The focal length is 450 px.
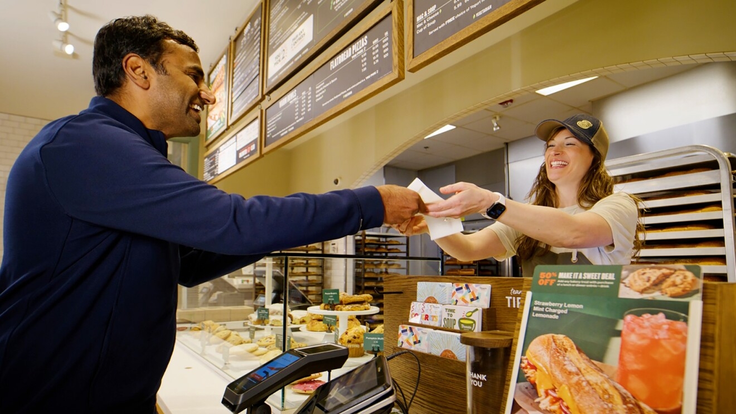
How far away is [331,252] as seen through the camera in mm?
6859

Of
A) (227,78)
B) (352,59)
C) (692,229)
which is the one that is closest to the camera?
(352,59)

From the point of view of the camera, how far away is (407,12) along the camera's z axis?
187 cm

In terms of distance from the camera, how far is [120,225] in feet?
2.95

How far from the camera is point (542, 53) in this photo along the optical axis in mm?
2965

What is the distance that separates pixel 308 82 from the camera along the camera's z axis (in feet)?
8.59

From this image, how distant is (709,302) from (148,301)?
3.34 feet

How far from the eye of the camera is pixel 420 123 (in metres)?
4.16

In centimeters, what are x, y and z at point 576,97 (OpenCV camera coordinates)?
(222, -117, 479)

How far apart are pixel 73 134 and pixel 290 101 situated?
6.51ft

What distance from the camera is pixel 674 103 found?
4004mm

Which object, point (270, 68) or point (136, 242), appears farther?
point (270, 68)

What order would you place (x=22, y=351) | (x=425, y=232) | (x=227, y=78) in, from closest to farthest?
(x=22, y=351), (x=425, y=232), (x=227, y=78)

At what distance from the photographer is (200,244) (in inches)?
35.8

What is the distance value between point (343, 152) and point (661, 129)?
3.24 meters

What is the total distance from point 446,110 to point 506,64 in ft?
2.37

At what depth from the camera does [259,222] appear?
0.92 m

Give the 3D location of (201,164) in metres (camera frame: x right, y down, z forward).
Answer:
(-2.20, -0.56, 5.91)

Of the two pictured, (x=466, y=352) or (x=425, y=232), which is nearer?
(x=466, y=352)

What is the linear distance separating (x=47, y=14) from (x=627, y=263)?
4.36 m

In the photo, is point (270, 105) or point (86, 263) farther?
point (270, 105)

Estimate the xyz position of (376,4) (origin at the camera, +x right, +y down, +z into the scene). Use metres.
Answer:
(0.04, -0.92, 2.04)

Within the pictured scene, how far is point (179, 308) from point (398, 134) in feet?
8.22
